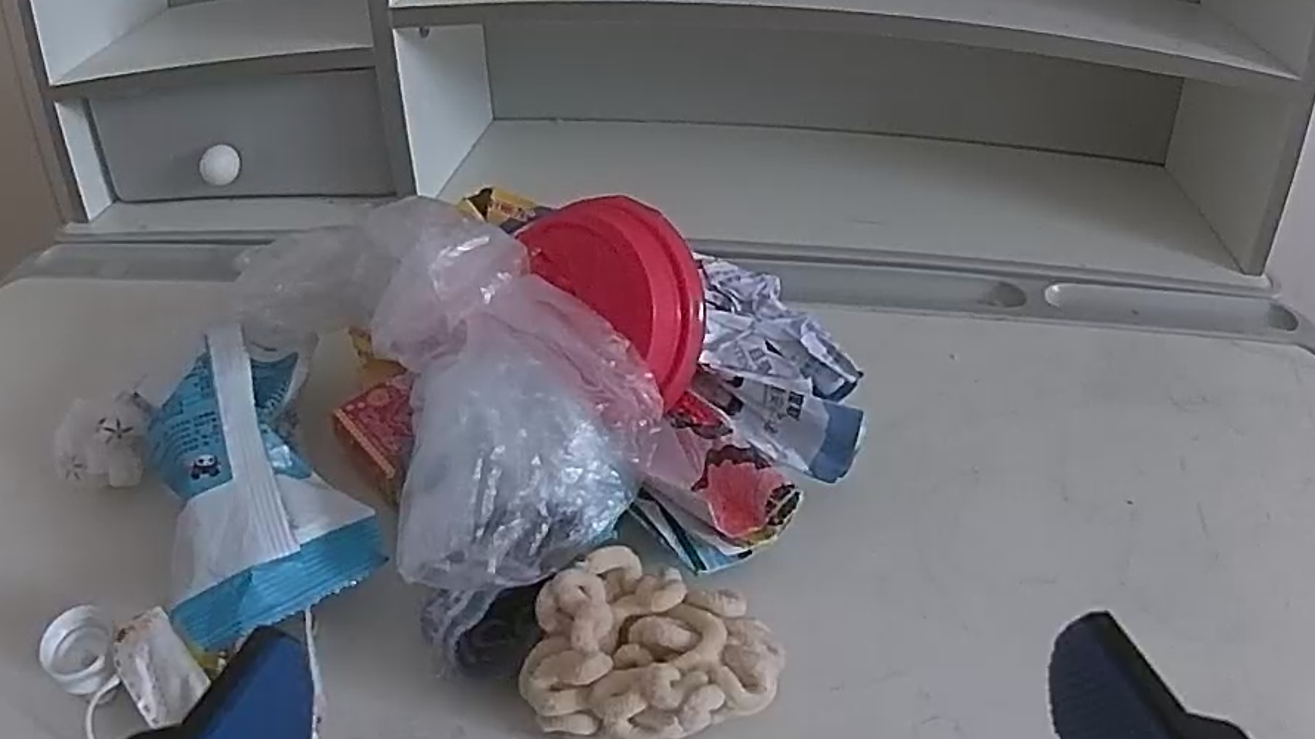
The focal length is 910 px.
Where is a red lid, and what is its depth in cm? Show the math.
Pixel: (621, 287)
Opposite edges: (560, 207), (701, 350)
Size in pixels = sqrt((701 - 560)^2 + (350 - 207)^2) = 201 px
Real size: about 7.0 cm
Depth = focal length * real size / size in pixels = 910 * 7.0 / 201 = 31.7 cm
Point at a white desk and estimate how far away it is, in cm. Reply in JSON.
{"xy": [1049, 540], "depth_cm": 31.0}
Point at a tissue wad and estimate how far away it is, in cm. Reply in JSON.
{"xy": [99, 439], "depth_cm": 30.5}
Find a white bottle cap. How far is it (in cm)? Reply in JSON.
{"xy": [74, 643], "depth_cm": 25.3}
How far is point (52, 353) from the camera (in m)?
0.40
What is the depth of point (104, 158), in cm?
51.3
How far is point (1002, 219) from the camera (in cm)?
50.1
